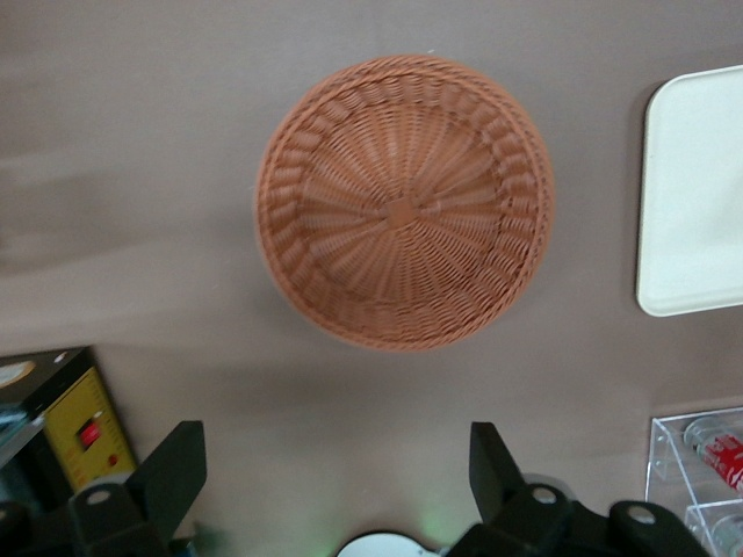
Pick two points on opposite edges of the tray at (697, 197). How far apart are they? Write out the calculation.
True span ≈ 26.6 cm
Edge pixels: (689, 74), (689, 312)
Span in pixels = 312 - 74 = 238 px
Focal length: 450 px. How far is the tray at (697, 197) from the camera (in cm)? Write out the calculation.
Distance from the camera = focal length × true span / span in pixels = 450 × 26.6 / 238 = 50.3 cm
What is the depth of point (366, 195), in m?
0.473
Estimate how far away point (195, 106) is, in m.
0.452
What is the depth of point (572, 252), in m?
0.514
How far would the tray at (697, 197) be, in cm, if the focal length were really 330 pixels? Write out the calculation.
Distance from the camera = focal length × true span / span in pixels = 330 × 26.6 / 238 = 36.9 cm
